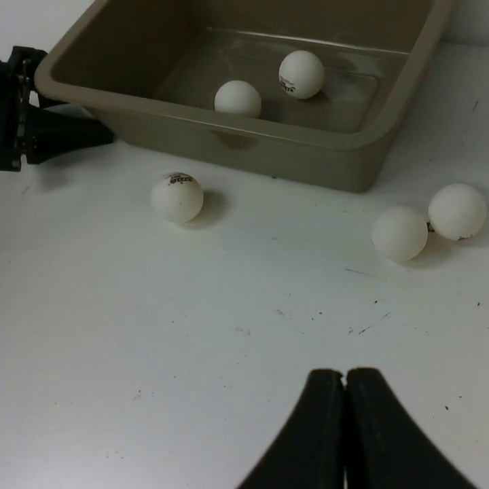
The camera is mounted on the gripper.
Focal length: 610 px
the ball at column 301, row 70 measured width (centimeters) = 3.9
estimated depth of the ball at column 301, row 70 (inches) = 20.6
